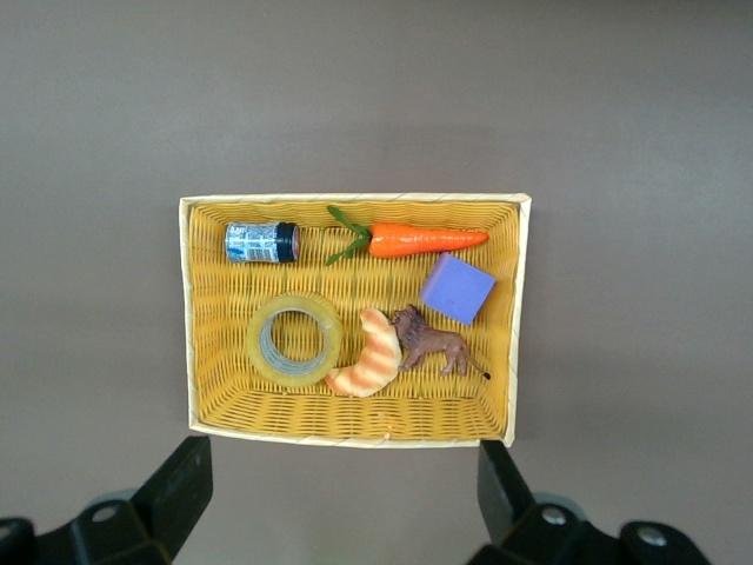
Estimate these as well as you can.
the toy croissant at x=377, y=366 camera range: 0.550 metres
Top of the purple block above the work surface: 0.061 metres
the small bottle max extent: 0.084 metres
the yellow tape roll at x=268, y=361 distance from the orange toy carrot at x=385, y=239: 0.202 metres
